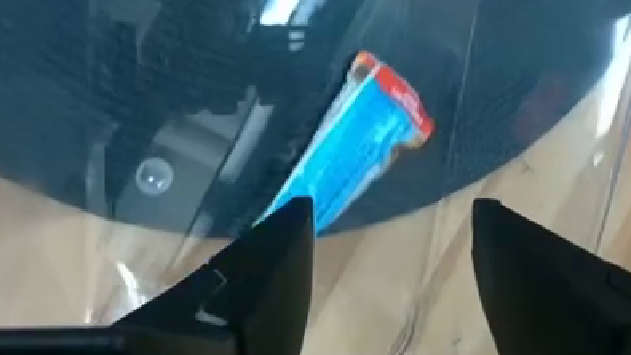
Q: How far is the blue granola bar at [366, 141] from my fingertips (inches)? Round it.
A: 3
